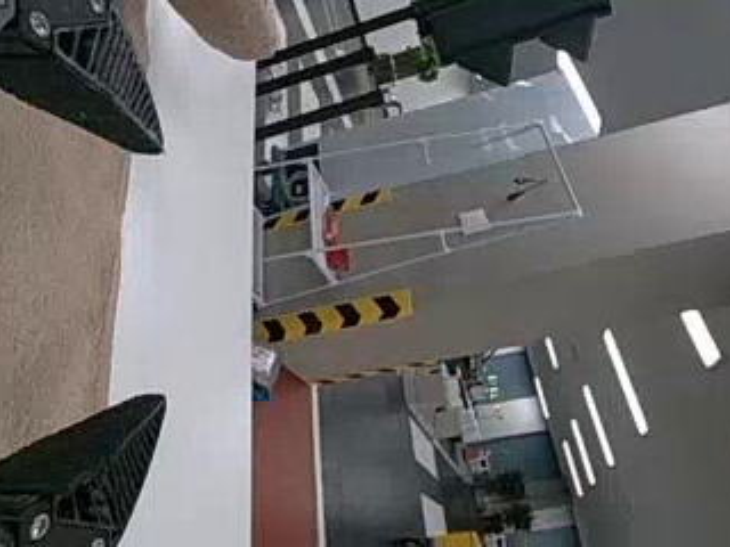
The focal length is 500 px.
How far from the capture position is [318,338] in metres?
2.520

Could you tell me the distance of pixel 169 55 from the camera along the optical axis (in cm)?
51.2

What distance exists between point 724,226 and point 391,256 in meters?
1.400

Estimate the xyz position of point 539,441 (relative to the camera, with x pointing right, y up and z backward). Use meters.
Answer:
(4.966, -4.779, -14.139)

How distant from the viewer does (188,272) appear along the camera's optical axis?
0.449 meters

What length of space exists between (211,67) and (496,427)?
14754mm

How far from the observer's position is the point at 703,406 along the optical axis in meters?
4.041

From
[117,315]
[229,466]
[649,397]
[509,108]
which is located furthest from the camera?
[649,397]

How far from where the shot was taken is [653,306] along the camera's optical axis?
8.421ft

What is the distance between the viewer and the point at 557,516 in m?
13.651

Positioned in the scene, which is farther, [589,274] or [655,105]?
[655,105]

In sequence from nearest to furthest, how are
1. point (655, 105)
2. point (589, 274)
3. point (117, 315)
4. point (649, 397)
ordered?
point (117, 315) → point (589, 274) → point (655, 105) → point (649, 397)

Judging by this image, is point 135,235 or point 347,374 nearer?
point 135,235

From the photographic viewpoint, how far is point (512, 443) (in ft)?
46.840

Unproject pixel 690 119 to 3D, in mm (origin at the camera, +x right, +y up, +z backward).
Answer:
(1515, 719, -2306)

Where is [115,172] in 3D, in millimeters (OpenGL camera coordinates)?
(-179, 73, -351)

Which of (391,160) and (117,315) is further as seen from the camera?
(391,160)

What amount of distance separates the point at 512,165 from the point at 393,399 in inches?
160.11

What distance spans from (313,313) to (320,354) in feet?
1.275

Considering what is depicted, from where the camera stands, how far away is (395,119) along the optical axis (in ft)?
9.476

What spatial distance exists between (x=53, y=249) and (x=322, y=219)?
2.032 metres

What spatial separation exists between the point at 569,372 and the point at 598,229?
7.980 m

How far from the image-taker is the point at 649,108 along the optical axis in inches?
146.15
